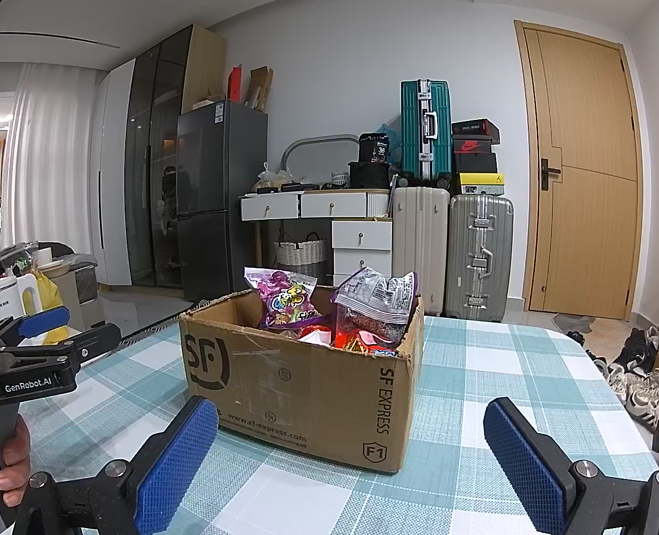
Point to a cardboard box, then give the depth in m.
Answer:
(300, 367), 0.211 m

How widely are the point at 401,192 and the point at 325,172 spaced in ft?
2.42

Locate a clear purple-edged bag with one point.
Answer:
(378,296)

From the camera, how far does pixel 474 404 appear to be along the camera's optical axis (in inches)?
11.38

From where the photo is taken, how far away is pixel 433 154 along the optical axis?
5.364ft

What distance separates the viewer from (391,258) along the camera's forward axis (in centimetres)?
177.1

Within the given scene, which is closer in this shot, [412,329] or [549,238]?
[412,329]

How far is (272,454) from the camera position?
0.23 metres

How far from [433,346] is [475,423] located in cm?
18.4

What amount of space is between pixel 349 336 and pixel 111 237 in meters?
3.26

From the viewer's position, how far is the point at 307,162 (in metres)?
2.27

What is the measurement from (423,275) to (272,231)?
1.11 m

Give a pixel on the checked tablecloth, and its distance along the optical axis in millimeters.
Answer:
(467, 367), 369 millimeters

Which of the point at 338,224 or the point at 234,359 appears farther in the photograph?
the point at 338,224

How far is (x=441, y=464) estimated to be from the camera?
210 millimetres

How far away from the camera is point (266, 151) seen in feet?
7.83

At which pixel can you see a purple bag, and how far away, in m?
(285,301), 0.316 m

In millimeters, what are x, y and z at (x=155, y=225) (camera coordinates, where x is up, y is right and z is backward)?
(389, -1460, -2443)

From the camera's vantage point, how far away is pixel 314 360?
0.20m

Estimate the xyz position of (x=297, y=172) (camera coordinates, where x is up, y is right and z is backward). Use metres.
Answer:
(0.698, -0.240, -2.313)

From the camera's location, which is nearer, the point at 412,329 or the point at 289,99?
the point at 412,329
